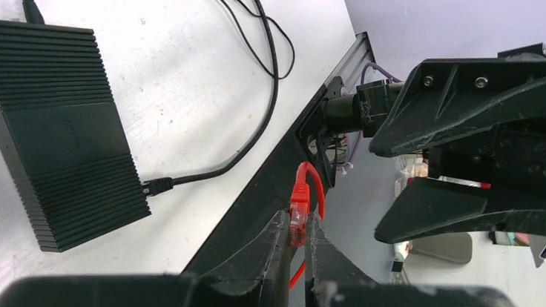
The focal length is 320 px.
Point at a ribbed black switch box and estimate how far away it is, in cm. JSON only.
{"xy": [61, 137], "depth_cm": 20.3}
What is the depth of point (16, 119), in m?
0.185
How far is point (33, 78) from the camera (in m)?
0.192
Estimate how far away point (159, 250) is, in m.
0.286
